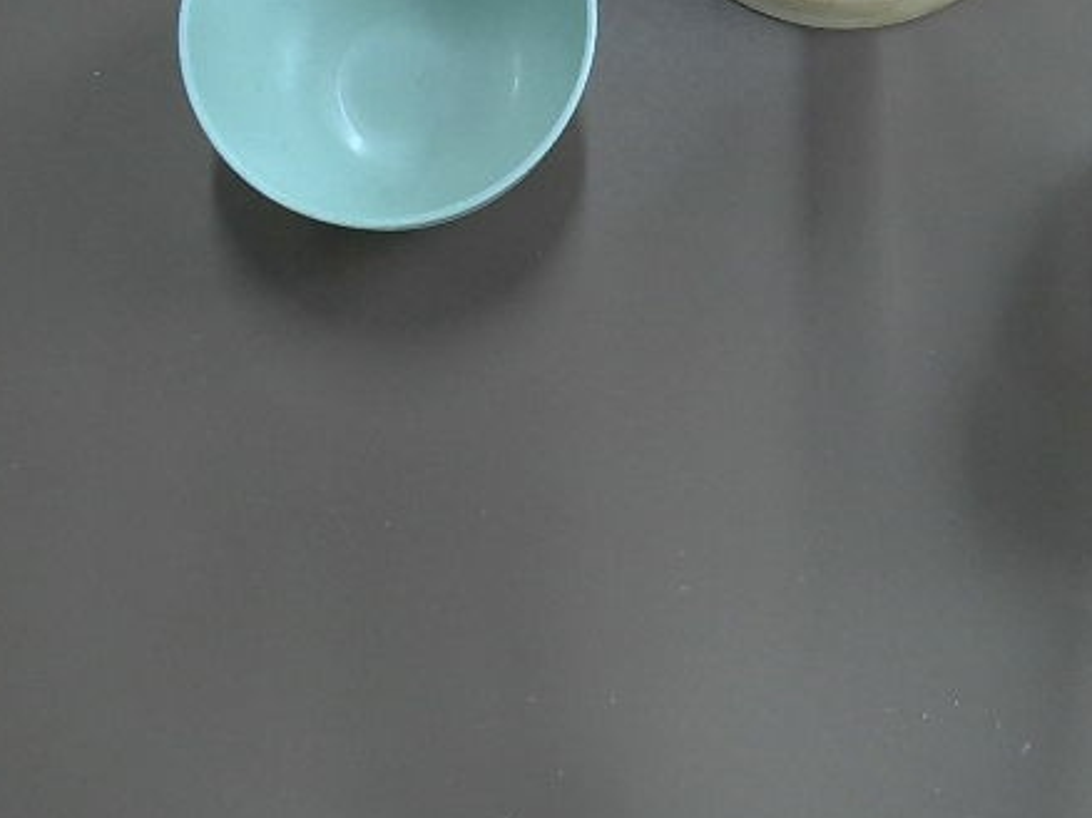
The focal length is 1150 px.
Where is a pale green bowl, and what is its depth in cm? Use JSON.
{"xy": [389, 28], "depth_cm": 41.5}
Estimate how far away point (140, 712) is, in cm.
39.8
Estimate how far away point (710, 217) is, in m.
0.409
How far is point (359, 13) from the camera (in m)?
0.413
